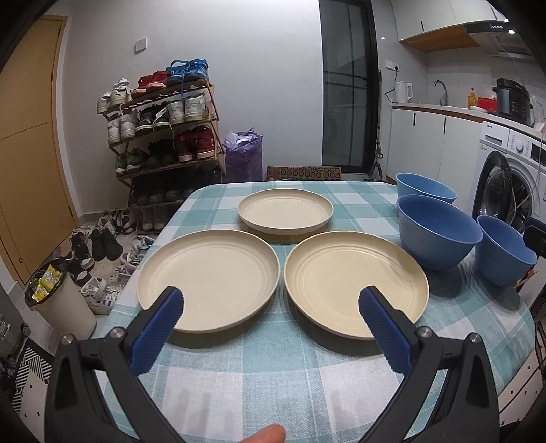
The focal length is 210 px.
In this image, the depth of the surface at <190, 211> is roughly 47.9 centimeters.
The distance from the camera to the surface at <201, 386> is 14.8 centimeters.
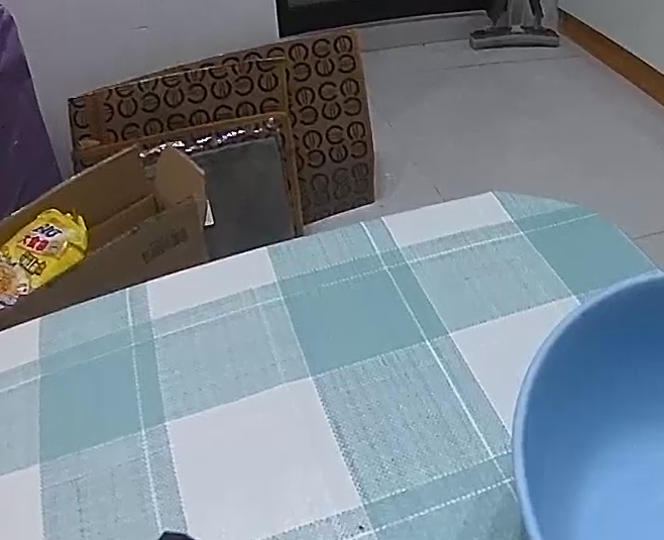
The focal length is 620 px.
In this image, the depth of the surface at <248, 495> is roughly 25.8 centimeters.
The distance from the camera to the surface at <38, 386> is 32.1 centimeters.
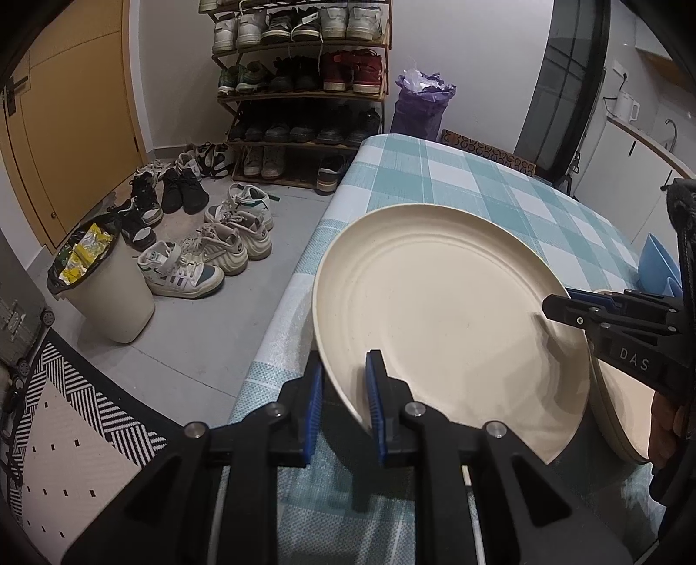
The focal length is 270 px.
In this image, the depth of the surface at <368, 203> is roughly 27.3 centimeters.
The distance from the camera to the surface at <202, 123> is 116.4 centimeters.
